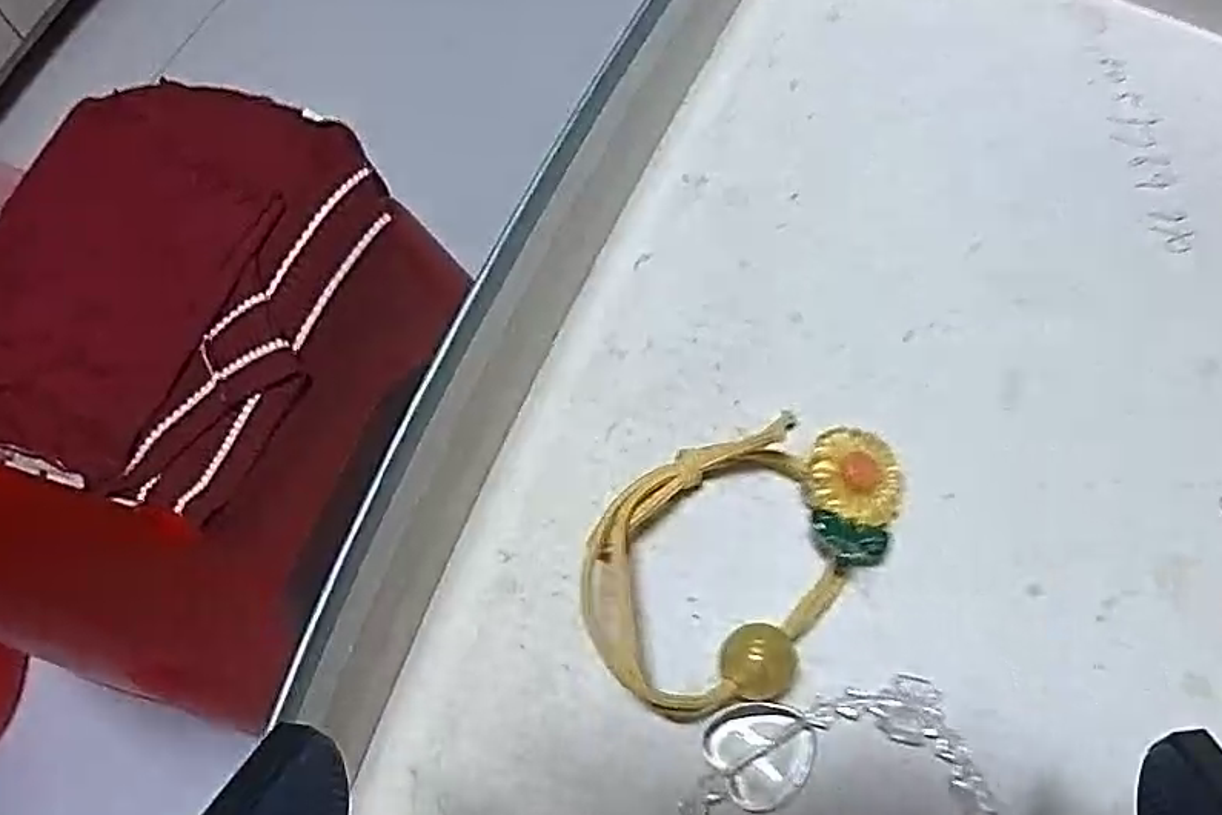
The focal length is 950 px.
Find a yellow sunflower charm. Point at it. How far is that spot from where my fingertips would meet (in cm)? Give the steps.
Where the fingertips would meet: at (736, 709), depth ≈ 13.1 cm
Yellow sunflower charm: at (850, 474), depth ≈ 17.3 cm
Forward = object depth - fingertip depth = 17.3 - 13.1 = 4.2 cm
Right of the fingertips ≈ 2.1 cm
Down from the fingertips ≈ -3.2 cm
Total distance = √(forward² + right² + down²) = √(4.2² + 2.1² + (-3.2)²) = 5.7 cm
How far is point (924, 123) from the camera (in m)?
0.209
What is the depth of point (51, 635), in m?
0.412
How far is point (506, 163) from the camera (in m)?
0.910
